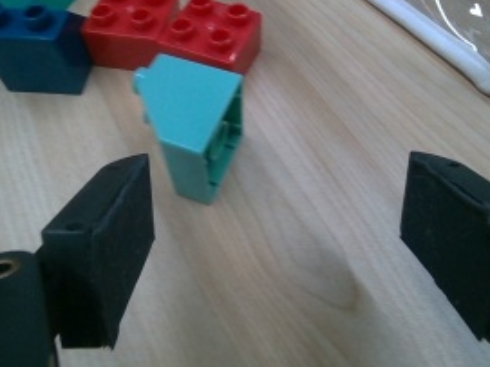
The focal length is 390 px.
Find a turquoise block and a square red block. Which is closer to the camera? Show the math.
Turquoise block: at (188, 91), depth ≈ 12.0 cm
Square red block: at (212, 37), depth ≈ 14.7 cm
Depths: 12.0 < 14.7
Closer: turquoise block
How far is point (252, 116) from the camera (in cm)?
15.3
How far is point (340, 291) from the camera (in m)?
0.116
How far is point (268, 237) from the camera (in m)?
0.126
